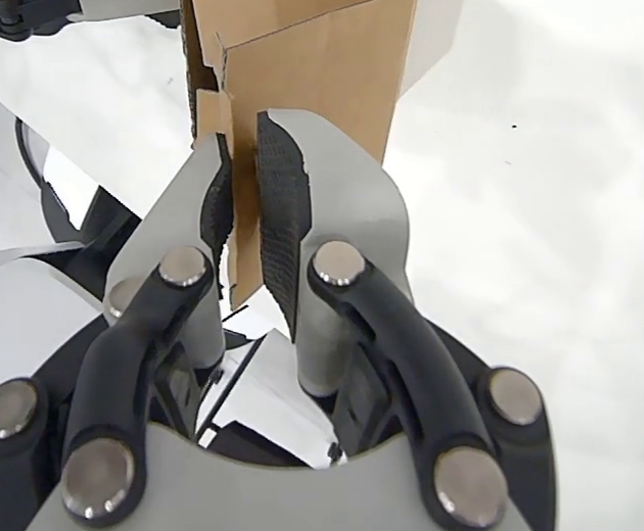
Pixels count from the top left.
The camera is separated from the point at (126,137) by 32.7 centimeters.
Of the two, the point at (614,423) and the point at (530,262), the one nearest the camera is the point at (530,262).
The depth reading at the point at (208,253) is 9.3 centimeters.
